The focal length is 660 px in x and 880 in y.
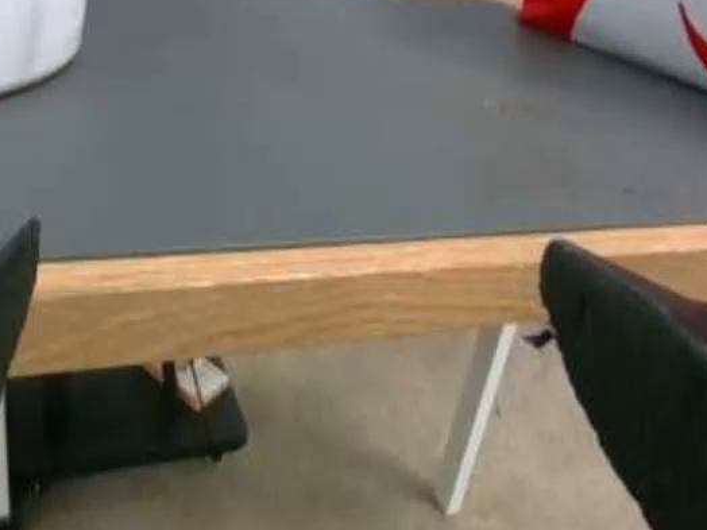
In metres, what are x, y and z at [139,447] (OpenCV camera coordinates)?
(-0.405, 0.261, 1.202)

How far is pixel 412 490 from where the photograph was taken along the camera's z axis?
1.381 meters

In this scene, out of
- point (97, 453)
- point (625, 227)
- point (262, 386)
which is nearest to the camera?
point (625, 227)

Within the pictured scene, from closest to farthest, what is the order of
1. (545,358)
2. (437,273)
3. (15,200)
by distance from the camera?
(15,200), (437,273), (545,358)

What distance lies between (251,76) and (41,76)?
122mm

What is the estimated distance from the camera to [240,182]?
0.268 m

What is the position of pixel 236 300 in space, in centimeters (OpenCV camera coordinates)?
(-4.1, 0.9, 22.5)

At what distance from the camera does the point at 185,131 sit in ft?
0.970

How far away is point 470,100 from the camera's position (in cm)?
41.3

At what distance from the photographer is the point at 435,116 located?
37.9cm

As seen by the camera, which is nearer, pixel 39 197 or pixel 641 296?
pixel 641 296

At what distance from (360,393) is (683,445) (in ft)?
4.897

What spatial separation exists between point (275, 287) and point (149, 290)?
1.77 inches

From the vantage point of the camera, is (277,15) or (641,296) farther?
(277,15)

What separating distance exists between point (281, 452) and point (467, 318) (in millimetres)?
1139

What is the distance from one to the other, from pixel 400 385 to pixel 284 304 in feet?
4.699

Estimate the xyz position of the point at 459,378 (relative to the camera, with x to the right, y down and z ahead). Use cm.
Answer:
(25.9, 21.4, 173.1)

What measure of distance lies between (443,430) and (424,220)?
131.9cm

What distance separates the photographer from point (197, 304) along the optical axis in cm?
21.9

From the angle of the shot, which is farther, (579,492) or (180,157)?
(579,492)

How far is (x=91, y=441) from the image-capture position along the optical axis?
117.4 cm

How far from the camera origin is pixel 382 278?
251 mm

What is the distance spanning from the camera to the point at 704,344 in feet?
0.323
